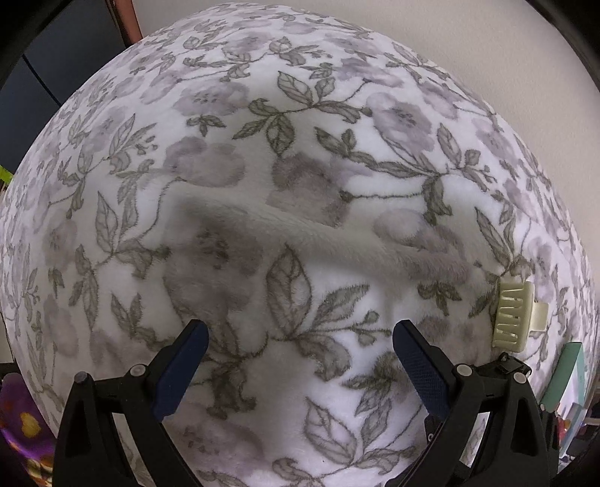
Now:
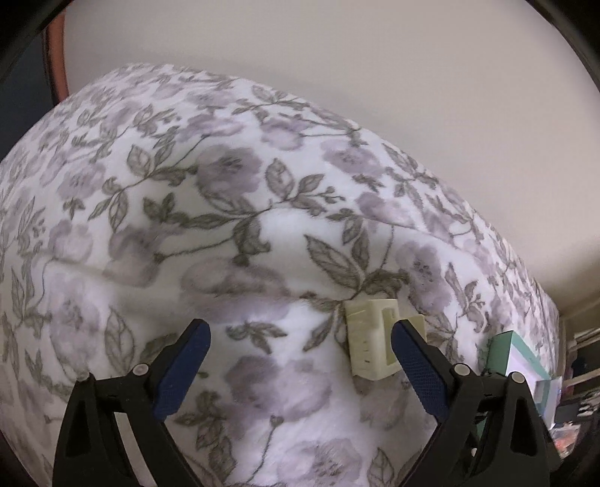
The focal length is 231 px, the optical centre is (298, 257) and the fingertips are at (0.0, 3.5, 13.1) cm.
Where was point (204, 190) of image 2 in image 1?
[385, 136]
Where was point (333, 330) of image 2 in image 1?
[491, 302]
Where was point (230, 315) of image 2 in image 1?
[428, 272]
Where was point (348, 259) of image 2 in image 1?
[502, 239]
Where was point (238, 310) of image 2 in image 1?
[435, 268]
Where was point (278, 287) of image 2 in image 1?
[458, 252]
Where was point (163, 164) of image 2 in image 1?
[329, 97]
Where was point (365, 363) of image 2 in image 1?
[512, 336]
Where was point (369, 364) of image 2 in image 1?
[517, 337]
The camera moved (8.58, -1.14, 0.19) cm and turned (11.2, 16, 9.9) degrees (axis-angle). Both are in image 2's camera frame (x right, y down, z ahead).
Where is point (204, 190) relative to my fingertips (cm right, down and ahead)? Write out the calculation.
Same point in image 1: (385, 136)
Lens distortion: too large to triangulate
Depth: about 17.7 cm
Right of the camera: about -8.0 cm
Down from the camera: about -5.6 cm
Offset = (right, down, depth) - fingertips = (-8.0, -5.6, 17.7) - (0.0, 3.5, 13.1) = (-8.0, -9.1, 4.6) cm
Between the fingers? no
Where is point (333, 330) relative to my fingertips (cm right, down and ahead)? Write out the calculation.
Same point in image 1: (491, 302)
Lens distortion: too large to triangulate
Depth: about 15.2 cm
Right of the camera: about 2.4 cm
Down from the camera: about 5.0 cm
Offset = (right, down, depth) - fingertips = (2.4, 5.0, 15.2) - (0.0, 3.5, 13.1) = (2.4, 1.5, 2.1) cm
Between the fingers? no
